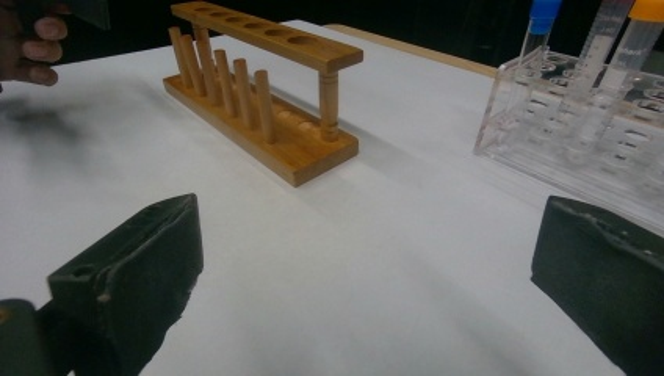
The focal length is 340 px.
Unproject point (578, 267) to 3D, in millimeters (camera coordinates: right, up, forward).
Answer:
(55, -18, 75)

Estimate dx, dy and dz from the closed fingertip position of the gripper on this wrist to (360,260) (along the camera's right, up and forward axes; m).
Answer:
(0.008, -0.036, 0.086)

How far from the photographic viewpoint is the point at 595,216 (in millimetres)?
73

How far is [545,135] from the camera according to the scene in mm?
250

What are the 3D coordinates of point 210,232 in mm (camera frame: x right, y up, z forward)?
(-77, -29, 216)

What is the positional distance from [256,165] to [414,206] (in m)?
0.128

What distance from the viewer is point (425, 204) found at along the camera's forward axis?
0.237 metres

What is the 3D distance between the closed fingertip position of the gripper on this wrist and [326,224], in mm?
111

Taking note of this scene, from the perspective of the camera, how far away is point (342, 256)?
0.201 metres

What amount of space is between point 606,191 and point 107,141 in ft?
1.332

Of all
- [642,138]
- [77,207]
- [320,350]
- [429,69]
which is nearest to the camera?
[320,350]

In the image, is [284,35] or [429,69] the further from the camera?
[429,69]

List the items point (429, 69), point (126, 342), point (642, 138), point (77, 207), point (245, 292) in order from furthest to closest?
1. point (429, 69)
2. point (77, 207)
3. point (642, 138)
4. point (245, 292)
5. point (126, 342)

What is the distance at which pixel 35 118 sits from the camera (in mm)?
338

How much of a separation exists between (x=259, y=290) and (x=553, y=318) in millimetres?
151

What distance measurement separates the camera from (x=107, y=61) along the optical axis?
1.546 feet

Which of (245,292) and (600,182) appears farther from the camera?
(600,182)

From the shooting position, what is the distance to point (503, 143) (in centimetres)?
27.7

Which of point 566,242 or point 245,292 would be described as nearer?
point 566,242

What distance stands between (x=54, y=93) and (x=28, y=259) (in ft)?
0.910

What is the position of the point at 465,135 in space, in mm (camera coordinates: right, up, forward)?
(124, 48, 313)

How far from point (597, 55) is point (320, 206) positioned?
226mm

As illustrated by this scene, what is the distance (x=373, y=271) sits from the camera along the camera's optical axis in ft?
0.631

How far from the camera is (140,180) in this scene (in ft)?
0.846

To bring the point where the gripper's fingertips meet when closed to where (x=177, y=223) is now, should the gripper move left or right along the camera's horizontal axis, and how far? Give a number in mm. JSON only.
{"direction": "left", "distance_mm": 42}

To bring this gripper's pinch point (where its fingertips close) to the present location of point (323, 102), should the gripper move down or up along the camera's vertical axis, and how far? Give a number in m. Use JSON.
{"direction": "up", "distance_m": 0.070}

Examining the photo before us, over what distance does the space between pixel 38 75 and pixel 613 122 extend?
464 millimetres
